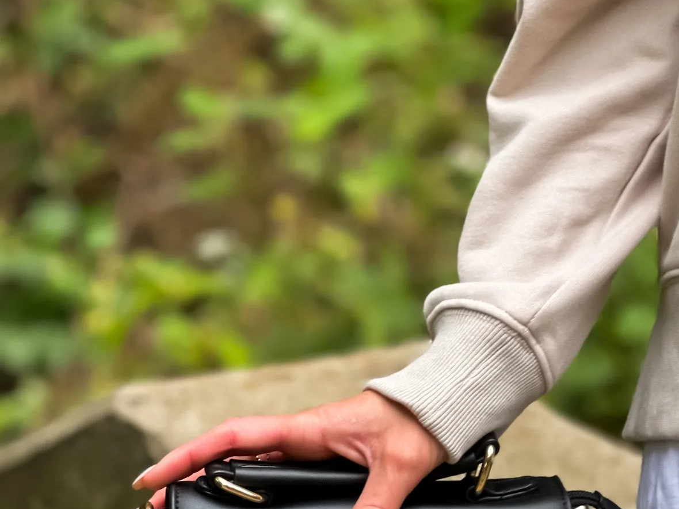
<question>I need the actual distance from pixel 538,197 to the ribbed cuff located at 468,380, not the on-screen one. Answer in a sentence.</question>
<answer>The segment joining pixel 538,197 and the ribbed cuff located at 468,380 has a length of 9.2 cm.</answer>
<question>Could you estimate how far the ribbed cuff located at 468,380 is from the camera? Answer in a sentence.</question>
<answer>The distance between the camera and the ribbed cuff located at 468,380 comes out to 72.7 cm.</answer>
<question>how far away is pixel 597,226 from the camera in this shot
Tell me briefly.</question>
<answer>The depth at pixel 597,226 is 75.1 cm.</answer>
<question>How far does the camera sit from pixel 538,197? Answer in a sentence.</question>
<answer>Relative to the camera, pixel 538,197 sits at a depth of 74.2 cm.</answer>
<question>How far into the scene is pixel 552,253, counting from the camera? Tell me briefly.</question>
<answer>In camera coordinates, pixel 552,253 has a depth of 74.0 cm.</answer>
<question>I'd like the distance from the camera to pixel 559,224. Tell me briefly.</question>
<answer>The camera is separated from pixel 559,224 by 73.9 cm.</answer>
<question>Distance between pixel 559,224 and pixel 597,226 please
Tell me briefly.</question>
<answer>The distance of pixel 559,224 from pixel 597,226 is about 2.2 cm.</answer>
